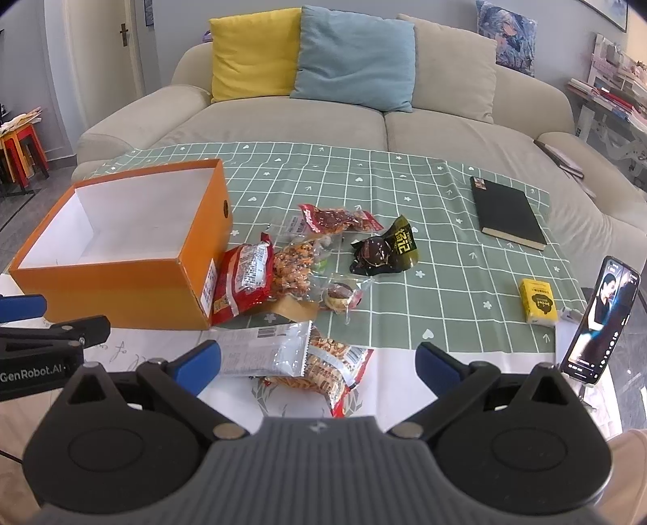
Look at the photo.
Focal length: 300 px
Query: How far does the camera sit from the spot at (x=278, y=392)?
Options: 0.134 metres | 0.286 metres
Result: 0.286 metres
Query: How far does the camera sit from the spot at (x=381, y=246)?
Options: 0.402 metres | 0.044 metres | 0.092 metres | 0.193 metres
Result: 0.402 metres
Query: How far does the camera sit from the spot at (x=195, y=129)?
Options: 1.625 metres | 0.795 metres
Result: 0.795 metres
